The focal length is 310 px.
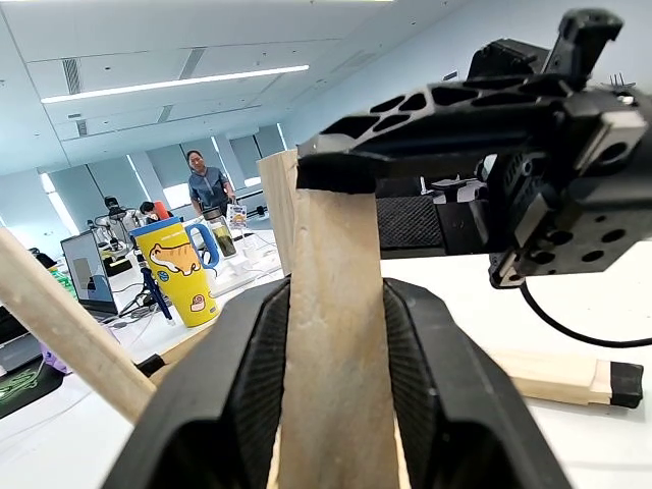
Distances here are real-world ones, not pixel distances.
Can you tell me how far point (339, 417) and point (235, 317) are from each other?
38 millimetres

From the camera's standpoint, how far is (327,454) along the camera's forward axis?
0.079 metres

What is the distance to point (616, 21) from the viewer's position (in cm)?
8.6

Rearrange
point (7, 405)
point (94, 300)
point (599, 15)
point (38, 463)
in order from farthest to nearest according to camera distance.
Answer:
point (94, 300) → point (7, 405) → point (38, 463) → point (599, 15)

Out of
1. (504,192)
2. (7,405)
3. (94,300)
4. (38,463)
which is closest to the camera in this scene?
(504,192)

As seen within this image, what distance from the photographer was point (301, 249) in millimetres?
93

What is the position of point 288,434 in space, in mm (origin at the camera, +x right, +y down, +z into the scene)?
(-11, 43, 80)

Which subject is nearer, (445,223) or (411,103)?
(411,103)

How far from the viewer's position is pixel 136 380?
159 millimetres

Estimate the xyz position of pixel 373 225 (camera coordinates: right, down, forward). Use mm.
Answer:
(13, -13, 97)

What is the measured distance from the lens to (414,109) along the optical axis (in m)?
0.094

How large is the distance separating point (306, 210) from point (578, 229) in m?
0.084

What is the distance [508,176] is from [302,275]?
8.7cm

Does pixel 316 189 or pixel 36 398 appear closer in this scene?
pixel 316 189

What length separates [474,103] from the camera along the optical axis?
89 mm

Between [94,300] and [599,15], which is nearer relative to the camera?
[599,15]

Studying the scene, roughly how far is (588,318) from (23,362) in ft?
3.386

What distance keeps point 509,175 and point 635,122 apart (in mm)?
39

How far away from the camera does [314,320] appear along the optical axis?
0.087 meters

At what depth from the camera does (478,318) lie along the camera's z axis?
35.0cm

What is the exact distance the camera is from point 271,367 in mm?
72

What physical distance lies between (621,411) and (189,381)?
0.922 feet

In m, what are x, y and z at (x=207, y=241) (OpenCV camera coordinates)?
(-0.266, -0.052, 0.653)
